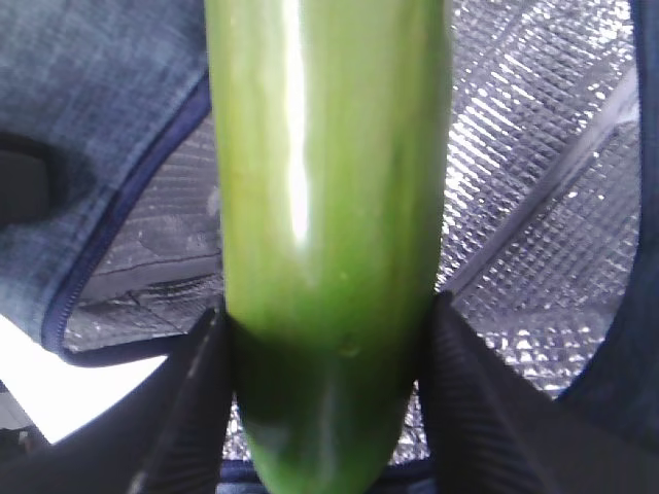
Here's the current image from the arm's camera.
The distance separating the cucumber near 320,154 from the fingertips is 0.051 meters.
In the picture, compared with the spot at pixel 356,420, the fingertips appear higher.
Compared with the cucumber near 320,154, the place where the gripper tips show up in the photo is lower.
